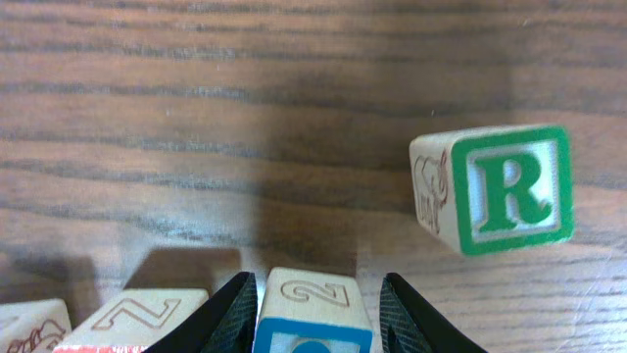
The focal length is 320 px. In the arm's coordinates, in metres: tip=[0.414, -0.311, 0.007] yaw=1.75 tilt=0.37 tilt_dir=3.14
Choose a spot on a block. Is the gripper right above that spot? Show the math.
Block: pixel (491, 172)
Going straight down, the gripper lands at: (312, 289)
Gap right in the picture: about 0.041 m
Gap up in the picture: about 0.037 m
Picture right, in the arm's axes = (cos(yaw), sin(yaw)) = (cos(1.75), sin(1.75)) = (-0.178, 0.984)
Picture up, in the arm's axes = (-sin(yaw), cos(yaw)) = (-0.984, -0.178)
Move = gap right * picture right + gap up * picture up = 0.041 * (-0.178, 0.984) + 0.037 * (-0.984, -0.178) = (-0.044, 0.034) m
Target = tip + move = (0.414, -0.311) + (-0.044, 0.034) = (0.370, -0.277) m
Length of the move = sqrt((-0.044)^2 + 0.034^2) = 0.056 m
Lined up (within 0.02 m)? 0.056 >= 0.02, so no
